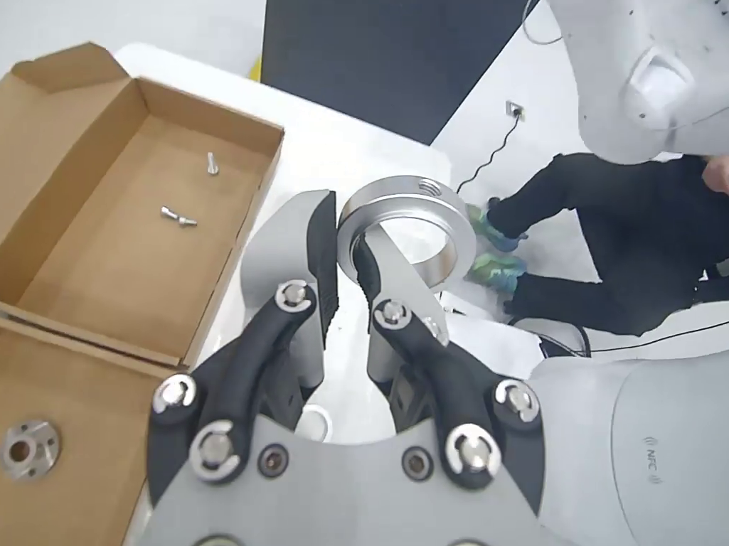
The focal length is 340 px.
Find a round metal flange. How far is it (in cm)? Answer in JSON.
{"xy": [29, 451], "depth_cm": 29.5}
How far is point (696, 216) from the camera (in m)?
0.852
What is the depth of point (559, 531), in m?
0.335
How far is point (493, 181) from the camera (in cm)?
166.4
